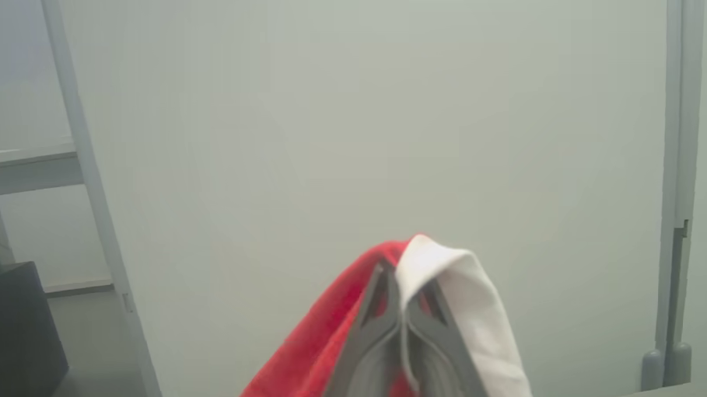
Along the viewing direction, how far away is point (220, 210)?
65.5 cm
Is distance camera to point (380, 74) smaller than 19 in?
nope
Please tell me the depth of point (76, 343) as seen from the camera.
182.7 cm
